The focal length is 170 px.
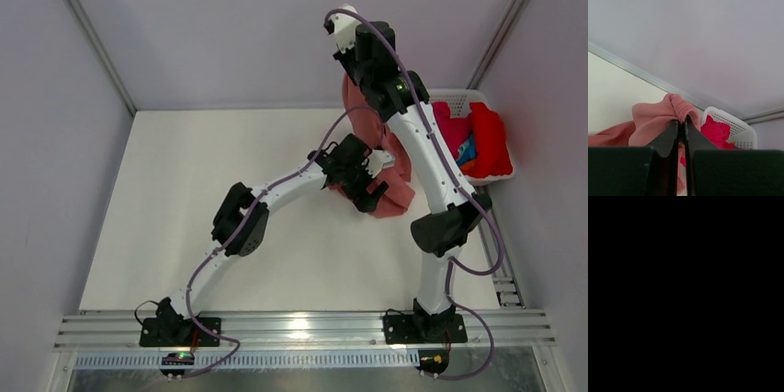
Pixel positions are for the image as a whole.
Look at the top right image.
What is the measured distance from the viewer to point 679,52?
17.90 inches

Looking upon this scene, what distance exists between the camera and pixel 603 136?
42.6 centimetres

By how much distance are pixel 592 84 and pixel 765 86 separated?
50.6 centimetres

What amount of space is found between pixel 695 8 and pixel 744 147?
20.82 inches

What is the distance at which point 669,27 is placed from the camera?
0.387m

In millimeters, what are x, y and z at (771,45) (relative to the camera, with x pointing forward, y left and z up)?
(366, -189, 115)

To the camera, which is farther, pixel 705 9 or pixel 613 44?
pixel 613 44

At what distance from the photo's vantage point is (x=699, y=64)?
476 millimetres

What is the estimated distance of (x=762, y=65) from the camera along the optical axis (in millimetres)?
426

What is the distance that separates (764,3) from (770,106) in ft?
1.273

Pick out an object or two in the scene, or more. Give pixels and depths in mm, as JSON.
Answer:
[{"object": "salmon t-shirt", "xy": [650, 116], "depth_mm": 158}]

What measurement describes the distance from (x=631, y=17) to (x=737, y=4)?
0.777 feet

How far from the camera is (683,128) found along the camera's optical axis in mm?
107

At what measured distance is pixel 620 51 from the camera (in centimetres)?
51.4

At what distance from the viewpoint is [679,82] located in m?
0.589

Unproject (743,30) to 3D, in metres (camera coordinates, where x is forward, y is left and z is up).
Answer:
(0.351, -0.121, 0.141)

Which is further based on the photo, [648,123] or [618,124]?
[618,124]

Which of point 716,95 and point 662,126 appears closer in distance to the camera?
point 662,126
